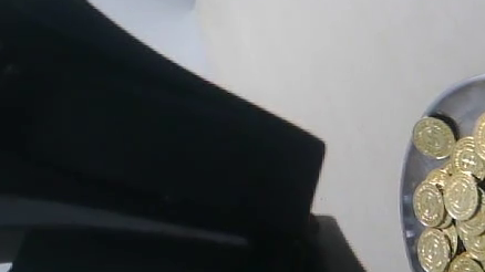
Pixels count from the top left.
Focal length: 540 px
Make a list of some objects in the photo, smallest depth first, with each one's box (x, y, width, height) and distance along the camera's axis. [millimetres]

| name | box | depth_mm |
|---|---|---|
| gold coin | [444, 172, 37, 49] | 393 |
| gold coin | [450, 136, 35, 44] | 398 |
| gold coin | [413, 117, 42, 42] | 418 |
| gold coin | [413, 182, 32, 45] | 427 |

